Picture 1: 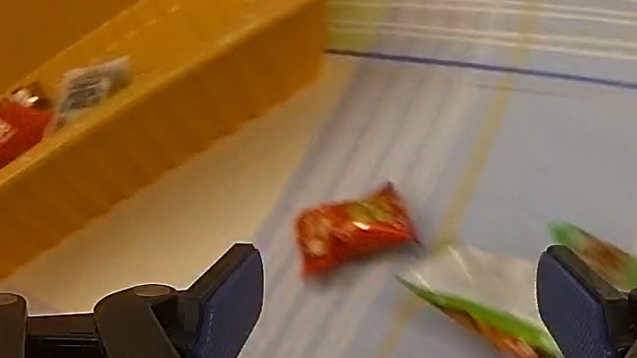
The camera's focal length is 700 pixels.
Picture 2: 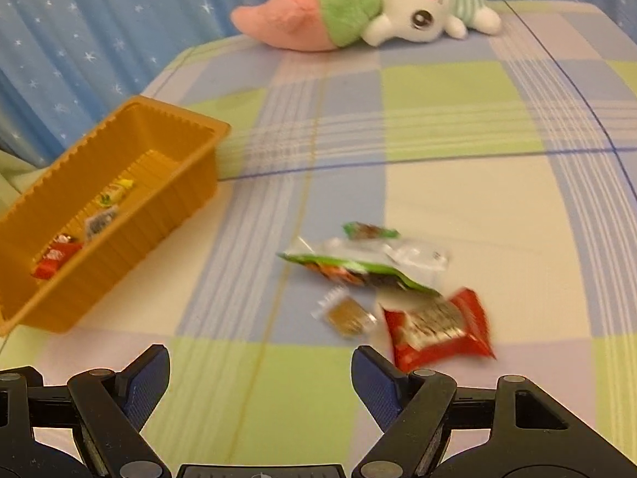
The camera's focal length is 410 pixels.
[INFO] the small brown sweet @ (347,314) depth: 26 centimetres.
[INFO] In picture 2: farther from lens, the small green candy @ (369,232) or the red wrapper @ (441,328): The small green candy.
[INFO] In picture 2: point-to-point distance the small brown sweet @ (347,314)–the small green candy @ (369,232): 7 centimetres.
